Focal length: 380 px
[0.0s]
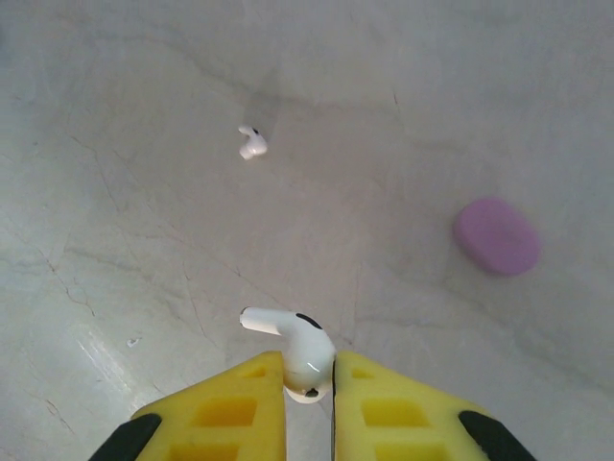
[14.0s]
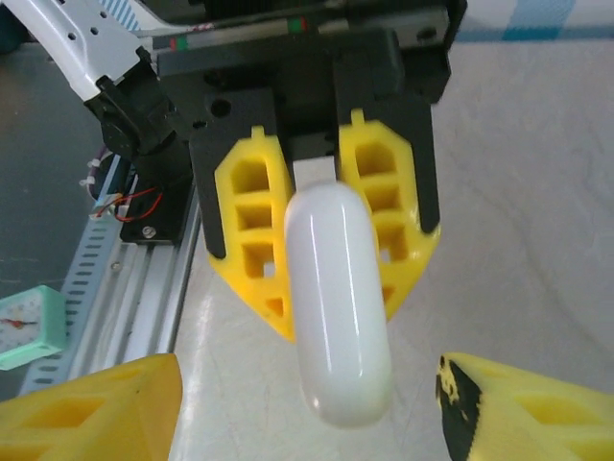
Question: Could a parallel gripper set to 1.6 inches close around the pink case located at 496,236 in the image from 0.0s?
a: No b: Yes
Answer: a

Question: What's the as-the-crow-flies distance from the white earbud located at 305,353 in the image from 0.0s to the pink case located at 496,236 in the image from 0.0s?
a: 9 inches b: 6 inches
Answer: a

